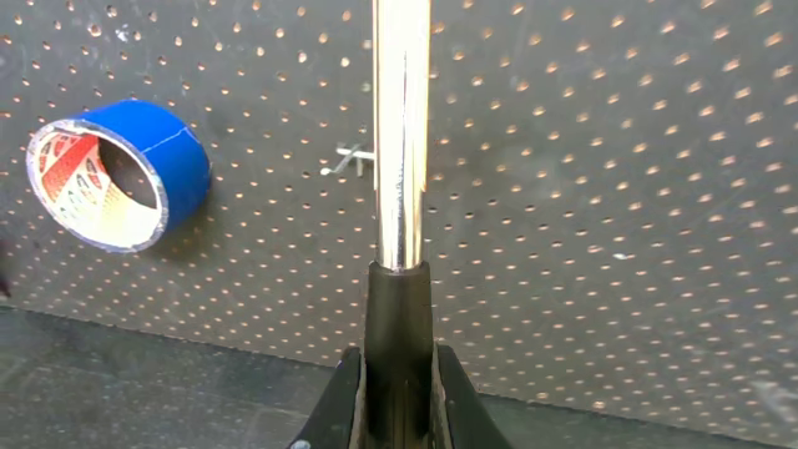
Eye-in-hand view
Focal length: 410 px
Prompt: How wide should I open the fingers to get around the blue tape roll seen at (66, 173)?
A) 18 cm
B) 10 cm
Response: B

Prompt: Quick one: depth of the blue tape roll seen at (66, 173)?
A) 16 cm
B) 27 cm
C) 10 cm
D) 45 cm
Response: B

